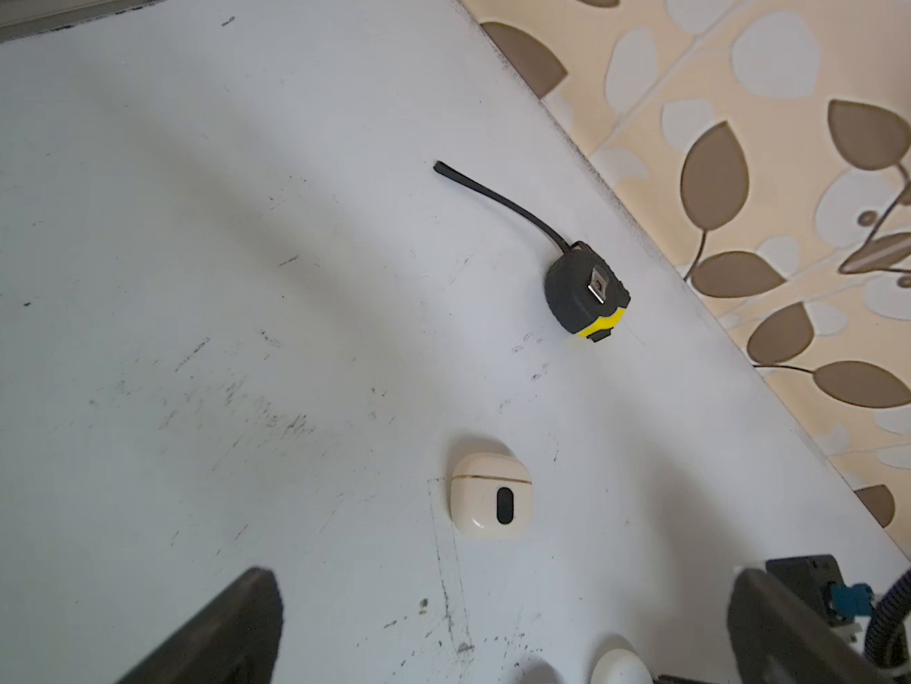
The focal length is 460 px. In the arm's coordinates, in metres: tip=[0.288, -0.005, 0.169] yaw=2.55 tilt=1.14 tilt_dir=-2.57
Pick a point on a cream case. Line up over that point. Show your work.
Cream case: at (491, 496)
Where the gripper would land: (275, 605)
Offset right in the picture ≈ 0.097 m
Offset up in the picture ≈ 0.051 m
Picture right, in the arm's axes = (cos(yaw), sin(yaw)) = (cos(2.55), sin(2.55)) = (-0.830, 0.558)
Picture up, in the arm's axes = (-sin(yaw), cos(yaw)) = (-0.558, -0.830)
Move = offset right × picture right + offset up × picture up = 0.097 × (-0.830, 0.558) + 0.051 × (-0.558, -0.830) = (-0.109, 0.012) m
Target = tip + move = (0.288, -0.005) + (-0.109, 0.012) = (0.179, 0.007) m
Distance to move = √((-0.109)² + 0.012²) = 0.110 m
Lined up already (within 0.02 m)? 0.110 ≥ 0.02, so no
